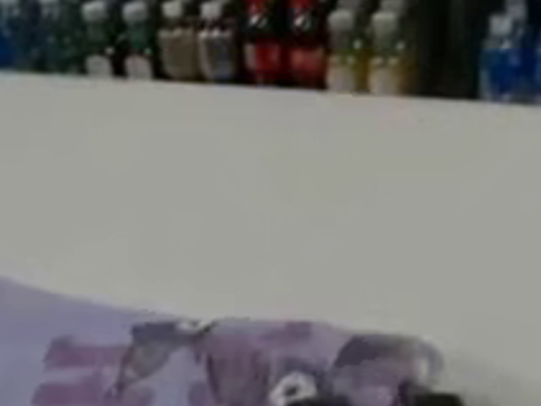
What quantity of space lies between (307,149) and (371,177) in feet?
0.16

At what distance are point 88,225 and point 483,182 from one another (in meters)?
0.20

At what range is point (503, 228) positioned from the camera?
402 mm

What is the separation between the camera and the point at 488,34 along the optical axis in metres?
1.32

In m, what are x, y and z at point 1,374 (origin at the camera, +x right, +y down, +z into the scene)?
(-0.106, 0.069, 0.351)

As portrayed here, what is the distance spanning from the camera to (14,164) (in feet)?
1.67

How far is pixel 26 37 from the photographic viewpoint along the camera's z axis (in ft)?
5.14

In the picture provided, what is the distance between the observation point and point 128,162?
493 mm

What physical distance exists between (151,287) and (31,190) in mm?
124

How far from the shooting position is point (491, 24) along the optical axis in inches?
51.41

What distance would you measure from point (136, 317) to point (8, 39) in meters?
1.31

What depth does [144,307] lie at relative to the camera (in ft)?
1.24

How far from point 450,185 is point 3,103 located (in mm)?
309

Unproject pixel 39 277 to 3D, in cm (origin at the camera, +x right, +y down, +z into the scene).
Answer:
(-10.5, 3.5, 40.8)

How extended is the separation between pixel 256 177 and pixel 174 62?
1.09m

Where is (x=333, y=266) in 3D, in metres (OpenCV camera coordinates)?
(0.030, 0.030, 0.390)

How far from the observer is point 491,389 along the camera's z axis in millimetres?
309

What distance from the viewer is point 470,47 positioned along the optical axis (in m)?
1.33
